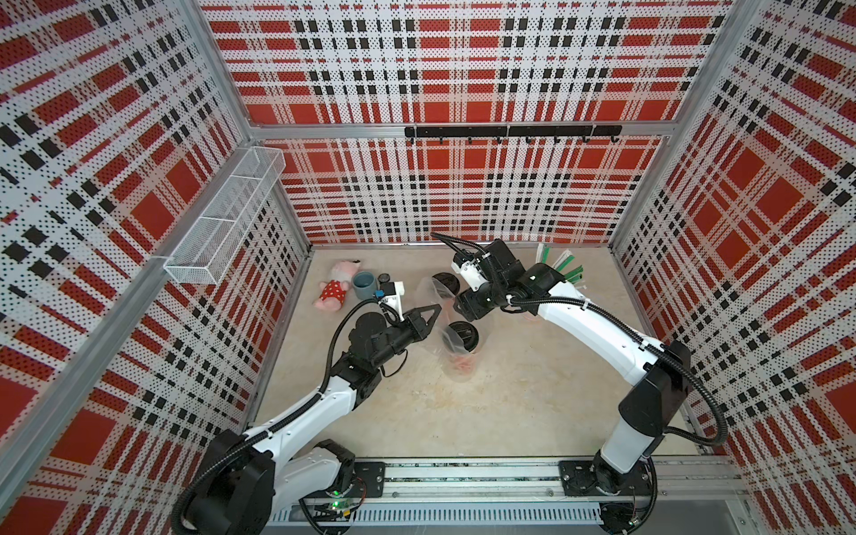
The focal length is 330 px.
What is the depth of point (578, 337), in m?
0.522
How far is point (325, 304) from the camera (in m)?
0.999
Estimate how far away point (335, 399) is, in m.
0.548
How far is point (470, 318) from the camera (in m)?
0.721
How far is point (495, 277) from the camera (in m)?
0.619
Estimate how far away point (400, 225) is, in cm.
123.7
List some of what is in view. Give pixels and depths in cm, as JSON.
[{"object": "pink plush pig toy", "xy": [332, 296], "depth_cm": 100.9}, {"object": "teal ceramic cup", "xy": [363, 280], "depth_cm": 105.7}]
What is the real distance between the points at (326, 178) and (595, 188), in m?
0.889
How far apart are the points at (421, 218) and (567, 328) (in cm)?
79.5
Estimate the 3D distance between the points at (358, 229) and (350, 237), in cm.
4.9
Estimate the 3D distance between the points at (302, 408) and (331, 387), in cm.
6.5
